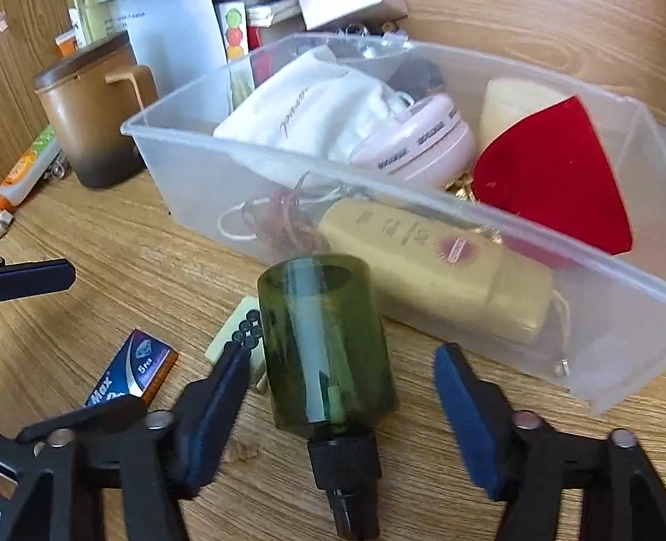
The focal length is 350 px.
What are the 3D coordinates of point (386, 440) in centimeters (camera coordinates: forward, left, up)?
(12.0, -2.0, -6.3)

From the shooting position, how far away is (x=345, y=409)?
9.3cm

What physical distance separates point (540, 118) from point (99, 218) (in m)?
0.28

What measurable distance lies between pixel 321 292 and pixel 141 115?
0.470 feet

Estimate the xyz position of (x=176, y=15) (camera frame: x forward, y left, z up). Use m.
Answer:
(0.224, 0.136, 0.218)

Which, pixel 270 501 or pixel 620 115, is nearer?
pixel 270 501

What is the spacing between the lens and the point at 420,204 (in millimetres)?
91

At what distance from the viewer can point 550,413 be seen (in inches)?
4.55

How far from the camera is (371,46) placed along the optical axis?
0.21 meters

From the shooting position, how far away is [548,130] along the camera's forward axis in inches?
4.60

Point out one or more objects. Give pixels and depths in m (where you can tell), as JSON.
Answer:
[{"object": "clear plastic bin", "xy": [634, 300]}, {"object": "cream tube", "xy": [438, 271], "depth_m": 0.111}, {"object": "green bottle", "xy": [326, 340], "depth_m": 0.100}, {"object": "pink round case", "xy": [421, 139], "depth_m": 0.139}, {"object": "white cloth pouch", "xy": [312, 116], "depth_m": 0.194}]

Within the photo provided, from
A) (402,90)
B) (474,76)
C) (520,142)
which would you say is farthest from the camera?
(402,90)

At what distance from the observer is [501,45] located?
25.1cm

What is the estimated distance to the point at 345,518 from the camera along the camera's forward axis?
0.09 meters

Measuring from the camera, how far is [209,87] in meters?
0.19

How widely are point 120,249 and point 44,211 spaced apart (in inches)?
5.62

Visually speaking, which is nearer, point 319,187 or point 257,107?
point 319,187

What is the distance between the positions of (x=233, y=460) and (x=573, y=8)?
1.297ft
